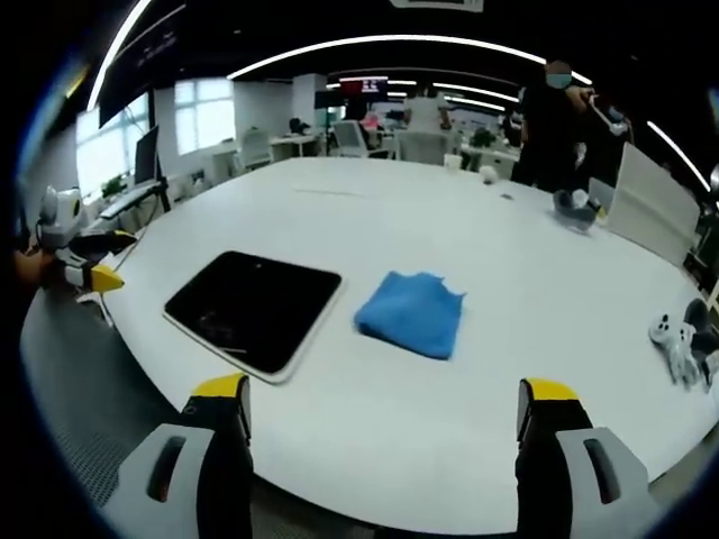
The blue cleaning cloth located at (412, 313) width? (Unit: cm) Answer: I'd say 9.7 cm.
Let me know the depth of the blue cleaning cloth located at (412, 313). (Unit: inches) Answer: 9.0 in, roughly.
